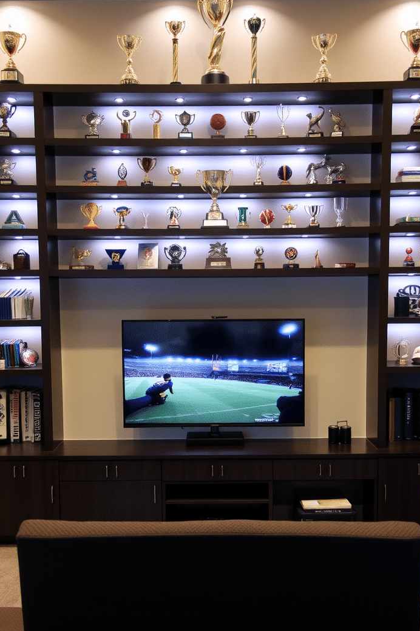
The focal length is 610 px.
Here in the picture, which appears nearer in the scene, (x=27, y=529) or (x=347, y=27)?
(x=27, y=529)

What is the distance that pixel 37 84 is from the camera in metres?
3.89

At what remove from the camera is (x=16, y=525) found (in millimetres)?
3861

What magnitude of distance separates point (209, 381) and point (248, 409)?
12.7 inches

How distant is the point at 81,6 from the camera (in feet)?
13.6

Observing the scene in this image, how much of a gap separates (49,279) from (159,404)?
1.10 metres

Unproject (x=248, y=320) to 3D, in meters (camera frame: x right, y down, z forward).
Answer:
(0.26, 0.03, 4.07)

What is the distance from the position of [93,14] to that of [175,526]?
3.72 m

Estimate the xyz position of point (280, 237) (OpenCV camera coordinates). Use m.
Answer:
(0.48, -0.53, 4.19)

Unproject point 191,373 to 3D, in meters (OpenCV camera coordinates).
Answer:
(-0.12, 0.39, 4.08)

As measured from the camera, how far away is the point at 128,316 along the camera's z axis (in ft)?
13.9

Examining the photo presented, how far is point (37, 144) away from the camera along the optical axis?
153 inches

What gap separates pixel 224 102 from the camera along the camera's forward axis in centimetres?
403

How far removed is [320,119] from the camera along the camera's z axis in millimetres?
4048

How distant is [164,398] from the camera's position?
161 inches

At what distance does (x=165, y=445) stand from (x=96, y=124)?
2148mm

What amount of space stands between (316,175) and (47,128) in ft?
5.88

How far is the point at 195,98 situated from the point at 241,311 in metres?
1.41

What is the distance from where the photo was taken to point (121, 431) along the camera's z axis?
168 inches

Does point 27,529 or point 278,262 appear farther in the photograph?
point 278,262

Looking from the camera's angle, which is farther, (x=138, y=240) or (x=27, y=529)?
(x=138, y=240)
